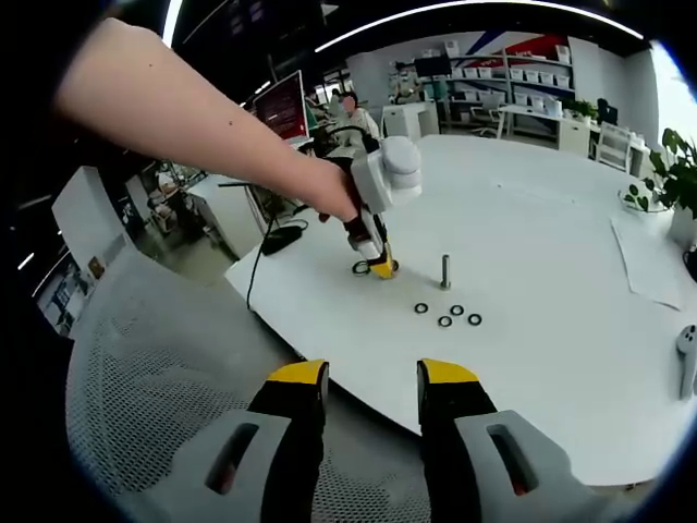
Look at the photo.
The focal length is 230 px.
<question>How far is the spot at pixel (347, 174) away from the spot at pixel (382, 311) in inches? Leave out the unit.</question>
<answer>7.5</answer>
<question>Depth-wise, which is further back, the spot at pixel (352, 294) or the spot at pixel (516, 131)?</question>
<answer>spot at pixel (516, 131)</answer>
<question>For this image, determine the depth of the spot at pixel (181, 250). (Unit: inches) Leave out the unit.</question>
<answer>105.4</answer>
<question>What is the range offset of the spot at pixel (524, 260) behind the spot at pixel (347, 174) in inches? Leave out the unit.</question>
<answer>2.3</answer>
